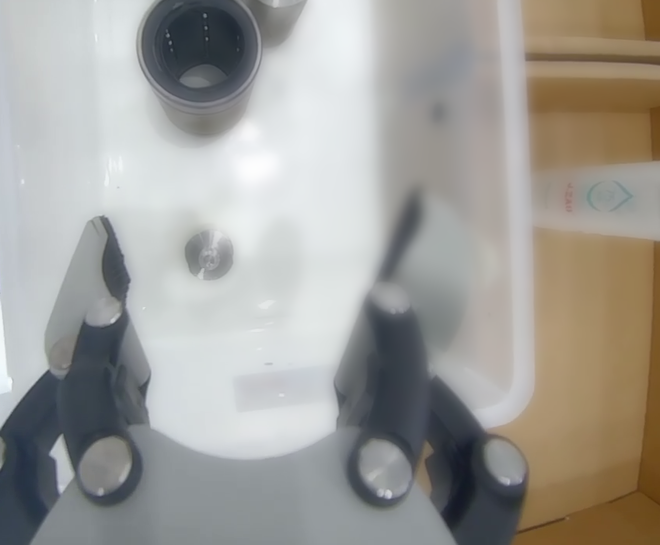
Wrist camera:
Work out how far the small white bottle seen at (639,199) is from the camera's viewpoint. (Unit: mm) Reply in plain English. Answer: The camera sees the small white bottle seen at (639,199) at a depth of 192 millimetres.
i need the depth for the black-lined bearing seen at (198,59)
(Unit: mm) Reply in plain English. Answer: The black-lined bearing seen at (198,59) has a depth from the camera of 184 millimetres.
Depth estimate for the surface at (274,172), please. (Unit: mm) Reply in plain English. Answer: In camera coordinates, the surface at (274,172) has a depth of 218 millimetres.
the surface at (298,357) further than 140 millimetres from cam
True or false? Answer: true
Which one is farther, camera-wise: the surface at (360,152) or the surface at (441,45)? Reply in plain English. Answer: In terms of distance to the camera, between the surface at (360,152) and the surface at (441,45) the larger belongs to the surface at (360,152).
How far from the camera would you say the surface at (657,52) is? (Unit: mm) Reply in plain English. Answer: The distance from the camera to the surface at (657,52) comes out to 197 millimetres.
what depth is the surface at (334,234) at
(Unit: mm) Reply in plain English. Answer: From the lens, the surface at (334,234) is about 238 millimetres away.
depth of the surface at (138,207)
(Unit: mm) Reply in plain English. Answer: From where the picture was taken, the surface at (138,207) is about 199 millimetres away.
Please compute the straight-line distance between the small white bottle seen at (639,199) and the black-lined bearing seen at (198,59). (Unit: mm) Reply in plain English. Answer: The estimated distance from the black-lined bearing seen at (198,59) to the small white bottle seen at (639,199) is 237 millimetres.
